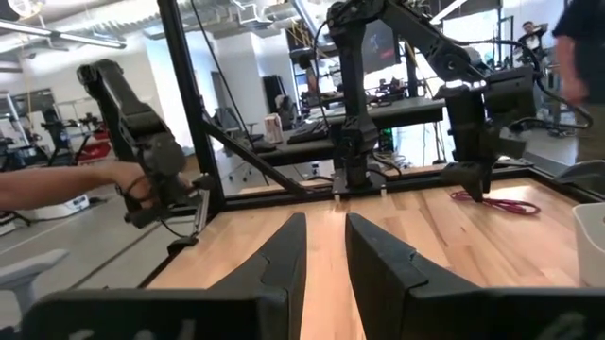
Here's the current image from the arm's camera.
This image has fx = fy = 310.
In this image, how far are the gripper's fingertips from the white bin located at (589, 212)?
(a) 73.5 centimeters
(b) 40.0 centimeters
(c) 21.8 centimeters
(b)
